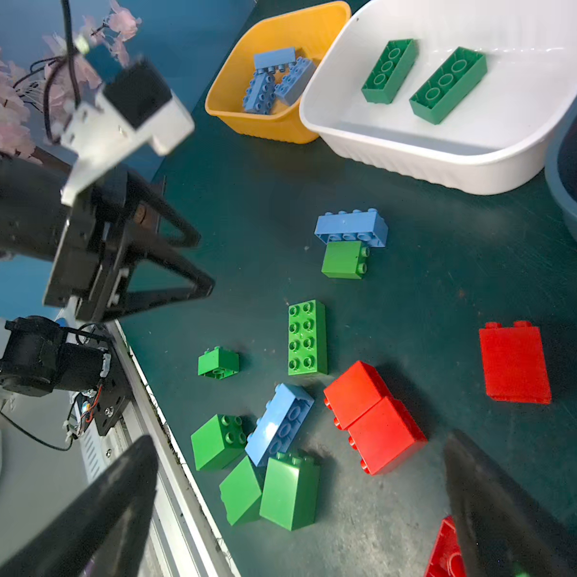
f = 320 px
- If the picture were rotated 90 degrees to the left, would the green lego located at 455,79 sit above or below the long red lego located at 358,389? Format: JSON
- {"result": "above"}
- After mirroring the image horizontally, which of the two has the smaller x coordinate, the green lego located at 455,79 or the long red lego located at 358,389? Format: JSON
- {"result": "the green lego"}
